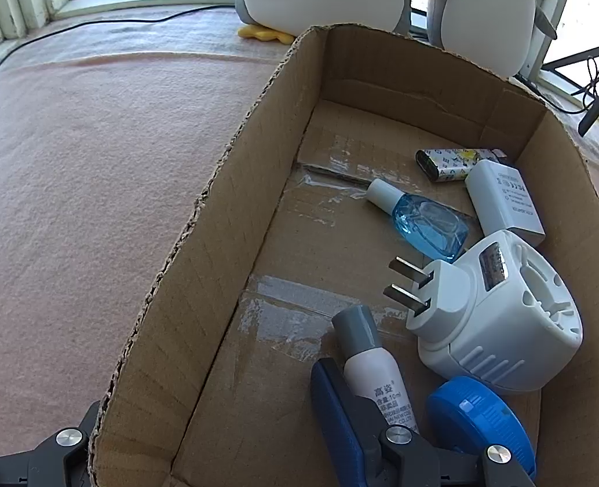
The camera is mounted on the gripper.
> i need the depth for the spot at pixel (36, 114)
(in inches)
8.4 inches
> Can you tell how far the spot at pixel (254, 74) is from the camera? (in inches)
10.2 inches
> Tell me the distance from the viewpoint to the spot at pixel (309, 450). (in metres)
0.111 metres
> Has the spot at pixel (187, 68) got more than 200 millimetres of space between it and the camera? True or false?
true
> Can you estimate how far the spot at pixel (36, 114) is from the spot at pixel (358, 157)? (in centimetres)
24.3 centimetres
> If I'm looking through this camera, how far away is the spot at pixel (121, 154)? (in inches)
7.5 inches
